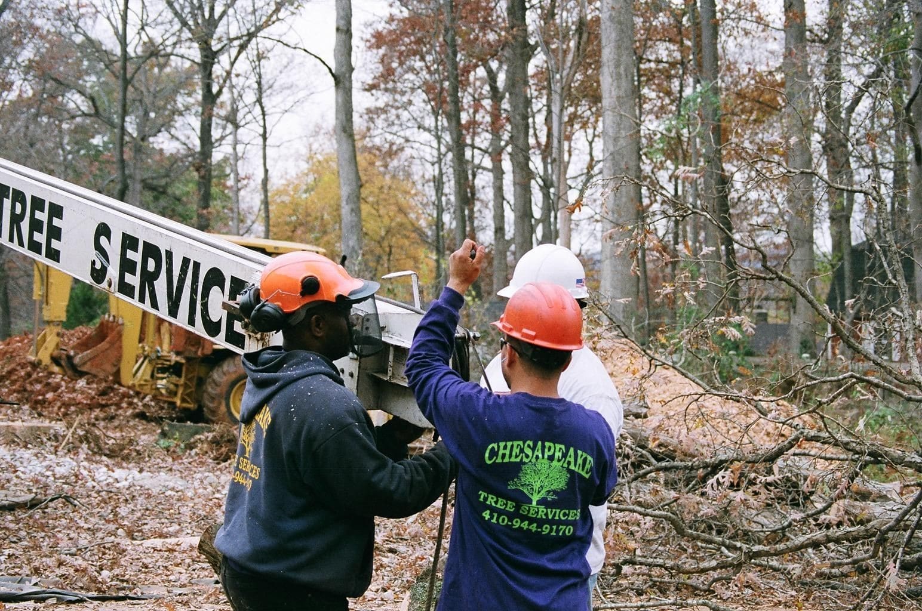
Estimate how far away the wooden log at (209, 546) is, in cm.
444.9
